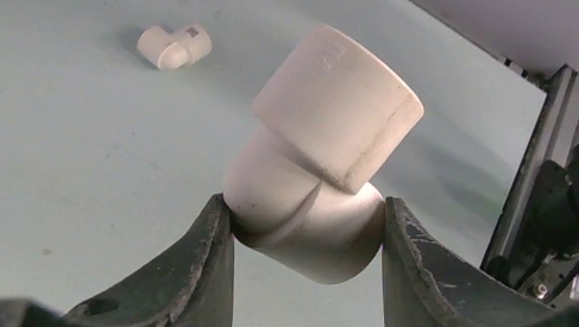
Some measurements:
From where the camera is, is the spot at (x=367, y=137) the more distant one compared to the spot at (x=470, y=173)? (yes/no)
No.

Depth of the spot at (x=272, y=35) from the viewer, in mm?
605 mm.

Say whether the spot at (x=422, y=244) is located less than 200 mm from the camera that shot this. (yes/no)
Yes.

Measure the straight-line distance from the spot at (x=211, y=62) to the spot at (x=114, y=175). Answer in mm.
169 mm.

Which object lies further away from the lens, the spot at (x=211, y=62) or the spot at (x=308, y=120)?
The spot at (x=211, y=62).

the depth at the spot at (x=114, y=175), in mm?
460 mm.

